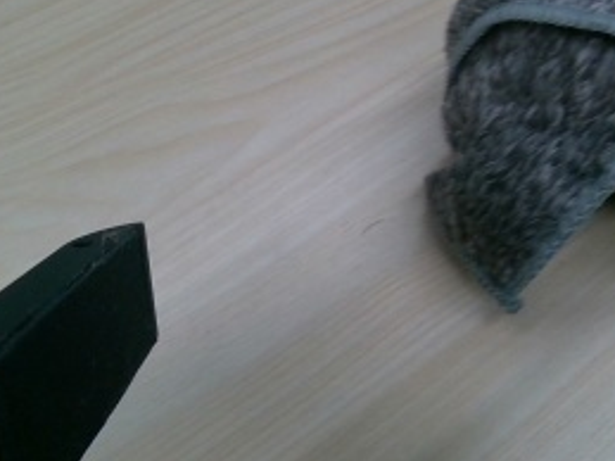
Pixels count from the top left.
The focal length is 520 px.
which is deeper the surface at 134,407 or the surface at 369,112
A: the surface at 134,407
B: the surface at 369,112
B
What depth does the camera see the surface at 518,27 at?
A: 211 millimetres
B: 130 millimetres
B
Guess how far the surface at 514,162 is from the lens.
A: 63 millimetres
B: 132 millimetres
B
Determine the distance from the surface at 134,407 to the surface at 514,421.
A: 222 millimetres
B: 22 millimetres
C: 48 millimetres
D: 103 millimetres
D
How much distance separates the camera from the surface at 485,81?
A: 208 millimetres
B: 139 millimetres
B
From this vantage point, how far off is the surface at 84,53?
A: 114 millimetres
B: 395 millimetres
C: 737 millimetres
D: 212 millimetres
D
